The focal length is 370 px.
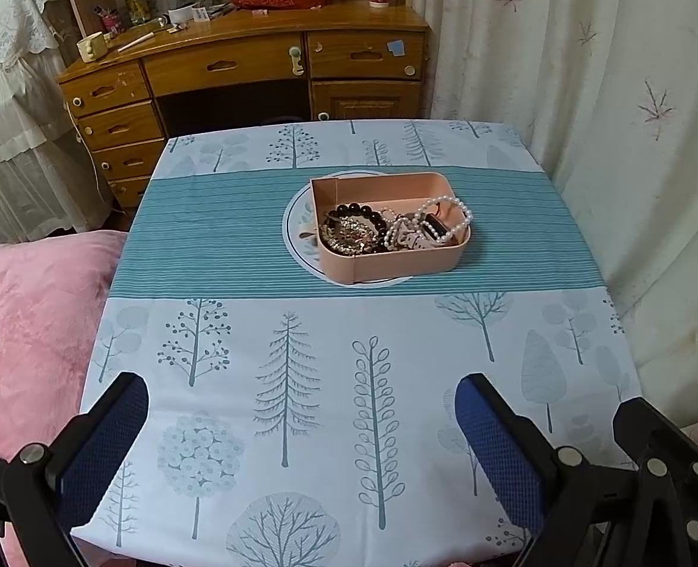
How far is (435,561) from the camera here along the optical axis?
252 mm

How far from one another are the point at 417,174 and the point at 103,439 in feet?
1.49

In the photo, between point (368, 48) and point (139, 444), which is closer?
point (139, 444)

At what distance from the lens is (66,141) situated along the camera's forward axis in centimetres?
97.4

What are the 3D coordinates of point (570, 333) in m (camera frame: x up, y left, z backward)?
(-0.061, -0.270, -0.381)

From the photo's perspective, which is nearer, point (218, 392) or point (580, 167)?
point (218, 392)

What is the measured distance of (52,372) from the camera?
0.47 meters

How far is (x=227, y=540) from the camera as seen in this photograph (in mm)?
256

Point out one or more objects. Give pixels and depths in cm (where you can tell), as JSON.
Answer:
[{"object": "table", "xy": [300, 405], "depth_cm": 33.6}, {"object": "black bead bracelet", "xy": [362, 214]}, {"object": "white plate", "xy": [300, 233], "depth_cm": 45.9}, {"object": "pink box", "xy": [395, 260], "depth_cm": 39.2}, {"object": "pearl bracelet", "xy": [448, 215]}, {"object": "wooden desk", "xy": [252, 61], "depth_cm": 87.4}]

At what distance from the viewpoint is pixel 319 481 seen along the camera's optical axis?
0.970 ft

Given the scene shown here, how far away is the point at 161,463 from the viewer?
11.50 inches

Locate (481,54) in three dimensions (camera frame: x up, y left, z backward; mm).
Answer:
(451, -284, -597)

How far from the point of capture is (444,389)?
13.68 inches

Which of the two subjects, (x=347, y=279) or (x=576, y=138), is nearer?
(x=347, y=279)

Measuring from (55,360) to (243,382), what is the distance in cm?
42.6

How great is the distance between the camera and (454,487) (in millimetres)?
292

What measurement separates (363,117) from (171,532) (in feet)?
3.69

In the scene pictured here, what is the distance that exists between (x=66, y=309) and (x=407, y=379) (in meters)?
0.61
